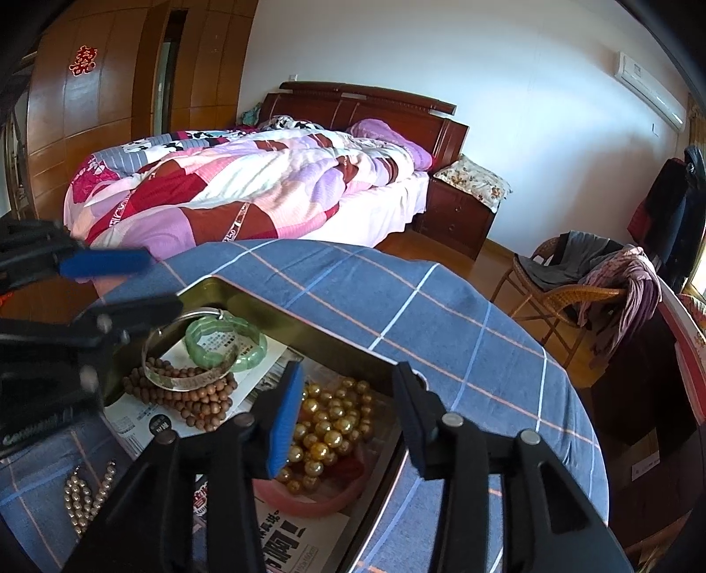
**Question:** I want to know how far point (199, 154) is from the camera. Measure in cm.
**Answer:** In this image, the depth of point (199, 154) is roughly 70.8 centimeters.

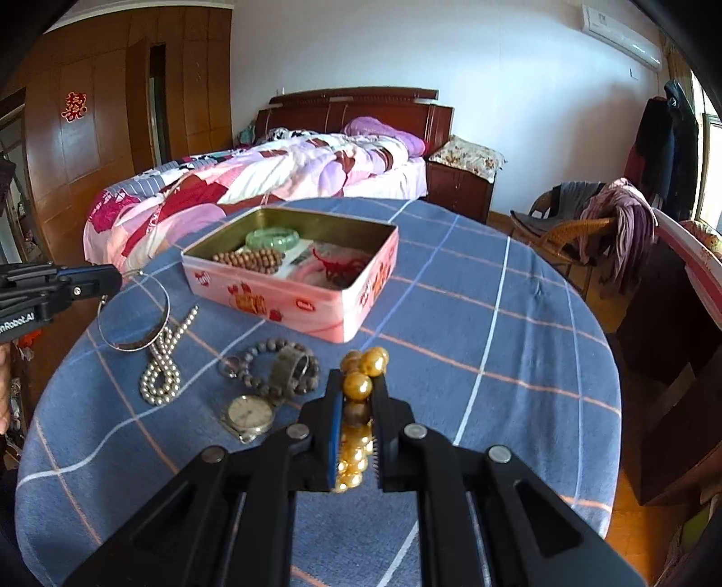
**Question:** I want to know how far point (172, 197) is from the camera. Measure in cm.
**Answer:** In this image, the depth of point (172, 197) is roughly 74.3 centimeters.

